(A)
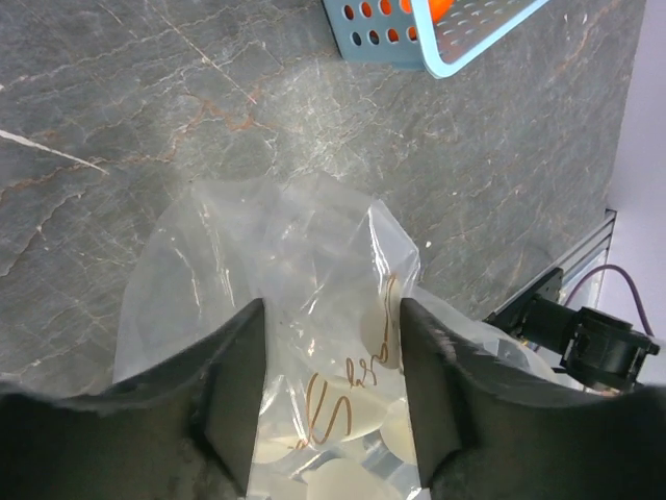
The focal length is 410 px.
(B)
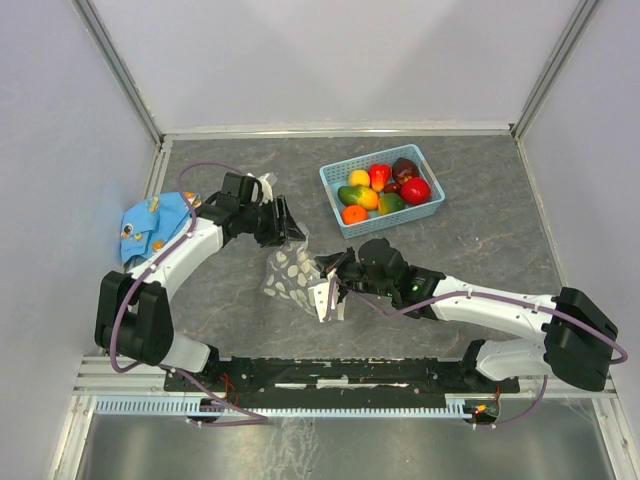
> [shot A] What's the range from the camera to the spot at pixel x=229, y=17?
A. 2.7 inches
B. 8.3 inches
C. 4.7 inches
B
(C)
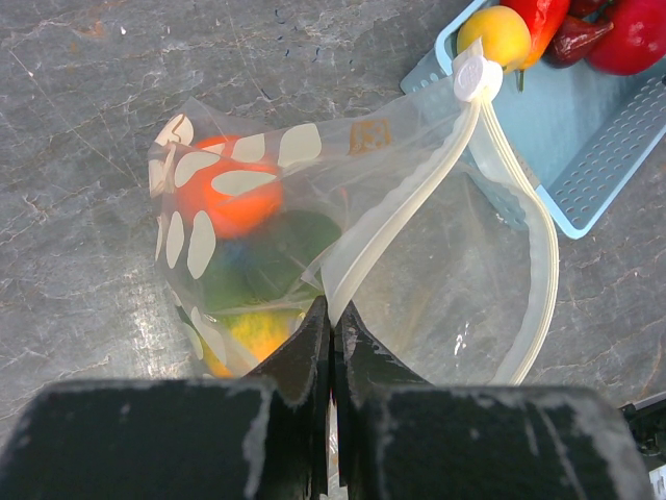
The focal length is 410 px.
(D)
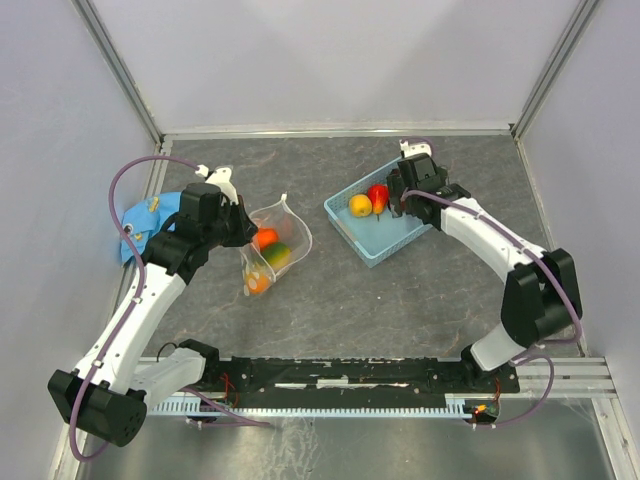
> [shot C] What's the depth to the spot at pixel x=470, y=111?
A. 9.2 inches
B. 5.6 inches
B
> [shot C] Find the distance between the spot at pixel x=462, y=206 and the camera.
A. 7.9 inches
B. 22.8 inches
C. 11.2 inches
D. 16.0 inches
D
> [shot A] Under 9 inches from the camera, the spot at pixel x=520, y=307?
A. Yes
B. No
B
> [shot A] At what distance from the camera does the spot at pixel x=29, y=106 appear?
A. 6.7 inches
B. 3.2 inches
A
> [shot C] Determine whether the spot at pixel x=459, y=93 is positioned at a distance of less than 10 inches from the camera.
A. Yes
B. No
A
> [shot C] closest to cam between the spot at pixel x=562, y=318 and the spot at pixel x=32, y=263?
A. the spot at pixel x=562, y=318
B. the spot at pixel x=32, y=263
B
